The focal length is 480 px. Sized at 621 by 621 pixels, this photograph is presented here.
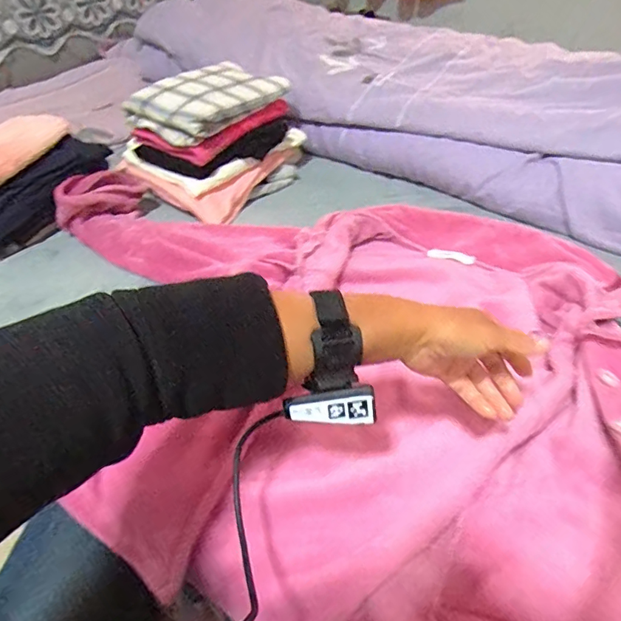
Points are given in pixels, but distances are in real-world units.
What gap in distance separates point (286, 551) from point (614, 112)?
2.787ft

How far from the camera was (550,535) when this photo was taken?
1.338 ft

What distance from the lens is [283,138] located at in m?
0.94

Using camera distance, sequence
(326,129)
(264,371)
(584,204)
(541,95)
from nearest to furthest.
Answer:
(264,371) → (584,204) → (541,95) → (326,129)

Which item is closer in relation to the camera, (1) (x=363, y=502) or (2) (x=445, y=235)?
(1) (x=363, y=502)

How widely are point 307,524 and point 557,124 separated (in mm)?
758

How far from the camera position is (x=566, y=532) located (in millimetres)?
406

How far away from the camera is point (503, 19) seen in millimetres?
2053

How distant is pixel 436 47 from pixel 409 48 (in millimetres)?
60

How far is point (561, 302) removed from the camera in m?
0.65

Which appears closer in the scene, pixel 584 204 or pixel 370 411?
pixel 370 411

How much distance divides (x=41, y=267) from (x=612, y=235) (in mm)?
919

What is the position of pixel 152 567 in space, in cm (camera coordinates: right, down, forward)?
(-15.1, 24.7, 46.2)

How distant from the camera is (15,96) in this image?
3.937ft

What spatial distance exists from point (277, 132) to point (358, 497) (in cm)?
70.5

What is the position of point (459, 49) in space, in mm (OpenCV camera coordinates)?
(319, -561, 1035)

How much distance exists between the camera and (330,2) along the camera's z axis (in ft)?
7.65

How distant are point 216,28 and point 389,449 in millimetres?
1150

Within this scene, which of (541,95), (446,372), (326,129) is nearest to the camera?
(446,372)

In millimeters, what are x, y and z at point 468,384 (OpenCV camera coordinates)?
(137, 64, 417)

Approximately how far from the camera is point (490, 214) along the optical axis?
0.83 m

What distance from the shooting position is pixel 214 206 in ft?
2.85

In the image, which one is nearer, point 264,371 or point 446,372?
point 264,371
